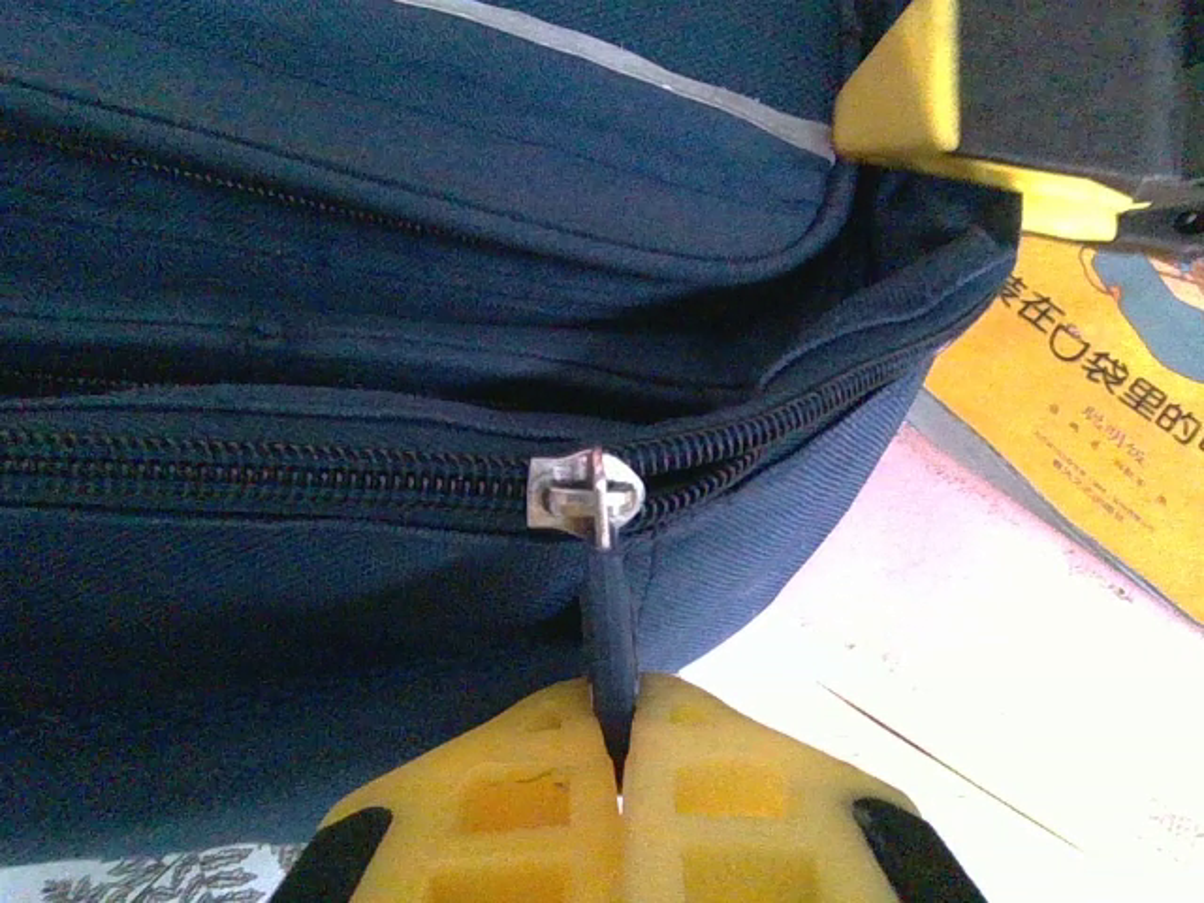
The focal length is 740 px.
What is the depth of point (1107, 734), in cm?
18.2
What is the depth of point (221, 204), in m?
0.13
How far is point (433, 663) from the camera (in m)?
0.12
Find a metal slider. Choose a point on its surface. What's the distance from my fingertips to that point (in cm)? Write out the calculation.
Where the fingertips would meet: at (622, 720), depth ≈ 9.4 cm
Metal slider: at (587, 499), depth ≈ 9.3 cm
Ahead = object depth - fingertip depth = 9.3 - 9.4 = -0.1 cm
Right of the fingertips ≈ -0.4 cm
Down from the fingertips ≈ -2.8 cm
Distance = √(ahead² + right² + down²) = √((-0.1)² + (-0.4)² + (-2.8)²) = 2.8 cm
